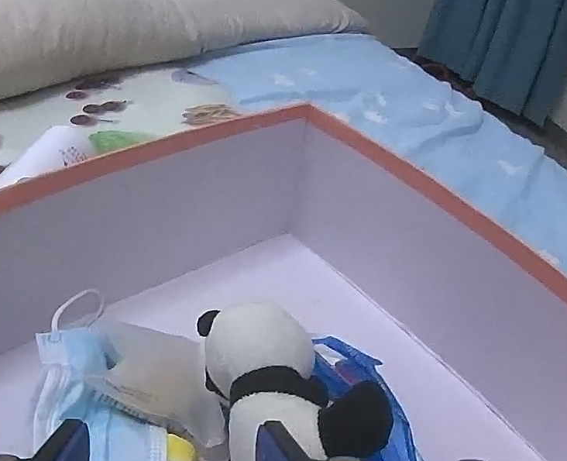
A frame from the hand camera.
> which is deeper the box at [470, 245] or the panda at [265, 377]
The box.
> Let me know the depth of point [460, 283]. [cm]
About 36.2 cm.
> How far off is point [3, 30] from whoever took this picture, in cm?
About 54.4 cm.
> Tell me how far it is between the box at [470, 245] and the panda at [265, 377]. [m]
About 0.161 m.
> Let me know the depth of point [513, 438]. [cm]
About 35.3 cm.
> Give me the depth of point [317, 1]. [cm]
About 94.2 cm.
